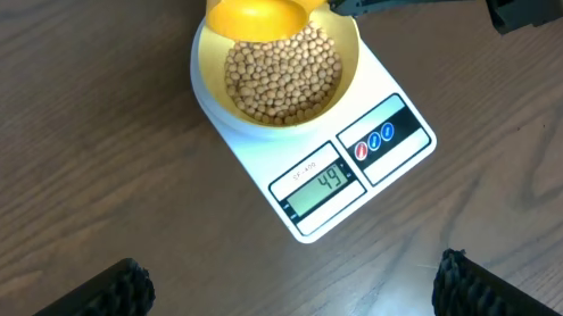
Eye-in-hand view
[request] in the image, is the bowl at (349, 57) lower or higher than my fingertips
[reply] higher
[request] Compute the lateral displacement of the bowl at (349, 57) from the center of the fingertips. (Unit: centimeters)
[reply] 4.4 centimetres to the right
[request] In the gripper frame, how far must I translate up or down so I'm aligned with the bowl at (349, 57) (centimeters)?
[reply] 1.0 centimetres up
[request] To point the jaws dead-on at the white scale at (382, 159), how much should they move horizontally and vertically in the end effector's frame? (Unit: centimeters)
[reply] 7.8 centimetres to the right, then 7.7 centimetres down
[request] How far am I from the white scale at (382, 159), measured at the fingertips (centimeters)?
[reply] 23.9 centimetres
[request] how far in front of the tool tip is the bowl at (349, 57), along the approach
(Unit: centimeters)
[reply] 21.4 centimetres
